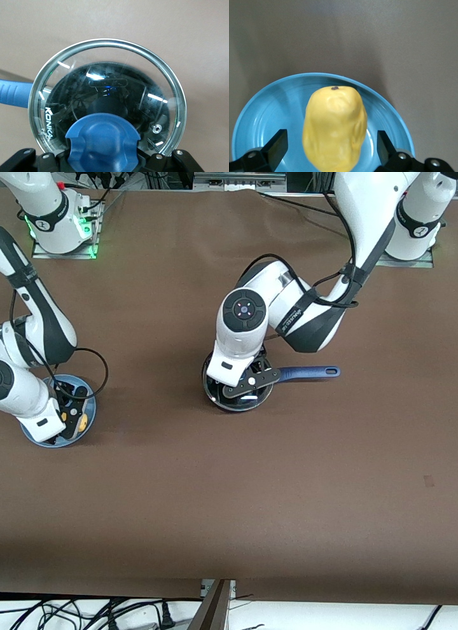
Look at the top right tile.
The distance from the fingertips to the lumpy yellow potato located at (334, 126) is 0.047 metres.
